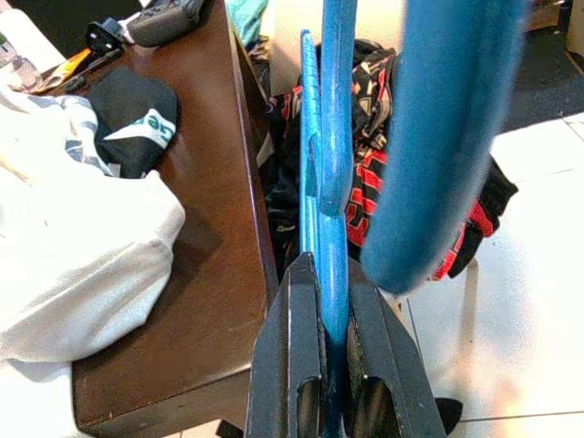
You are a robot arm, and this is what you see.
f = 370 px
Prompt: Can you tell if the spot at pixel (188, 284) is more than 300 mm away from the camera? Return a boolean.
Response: False

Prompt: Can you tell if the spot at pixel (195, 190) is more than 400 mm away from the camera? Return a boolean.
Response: False

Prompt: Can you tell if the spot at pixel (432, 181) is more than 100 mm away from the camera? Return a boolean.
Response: False

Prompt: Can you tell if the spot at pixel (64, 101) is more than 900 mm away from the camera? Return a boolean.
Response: False

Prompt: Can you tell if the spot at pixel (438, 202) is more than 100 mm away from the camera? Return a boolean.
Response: False

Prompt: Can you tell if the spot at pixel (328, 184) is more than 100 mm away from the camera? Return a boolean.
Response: False

